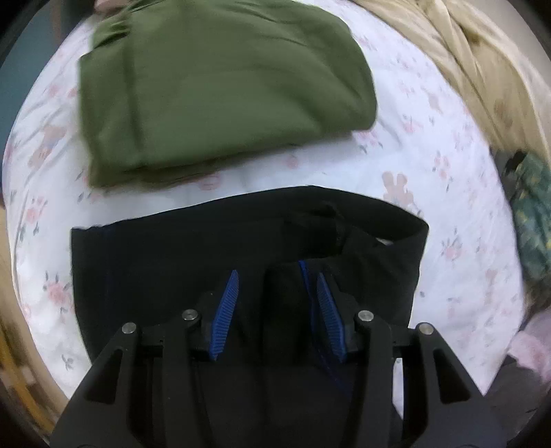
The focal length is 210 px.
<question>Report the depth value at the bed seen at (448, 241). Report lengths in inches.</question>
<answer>7.6</answer>
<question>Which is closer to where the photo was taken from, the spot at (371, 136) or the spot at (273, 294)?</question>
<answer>spot at (273, 294)</answer>
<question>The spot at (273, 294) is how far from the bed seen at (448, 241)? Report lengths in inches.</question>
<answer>8.6</answer>
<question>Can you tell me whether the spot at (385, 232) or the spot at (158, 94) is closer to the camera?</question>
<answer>spot at (158, 94)</answer>
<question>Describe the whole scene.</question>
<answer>A dark gripper reaches in from the bottom over black fabric spread on a white sheet with a pink floral and animal print. A folded olive green cloth lies beyond it. Cream fabric and a dark patterned cloth are at the right side.</answer>
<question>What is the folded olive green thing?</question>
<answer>A folded cloth or garment</answer>
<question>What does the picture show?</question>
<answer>A gripper with blue-edged fingers is over a black piece of fabric lying on a floral sheet, with a folded green cloth nearby.</answer>
